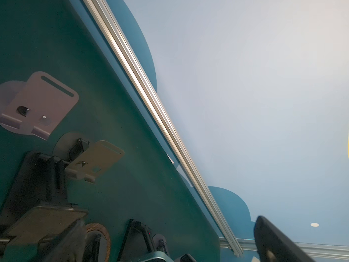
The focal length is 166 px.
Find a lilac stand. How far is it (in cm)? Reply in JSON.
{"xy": [38, 101], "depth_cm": 21.9}
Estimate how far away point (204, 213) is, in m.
0.746
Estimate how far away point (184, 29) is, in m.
0.361
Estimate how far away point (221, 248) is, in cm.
84.5
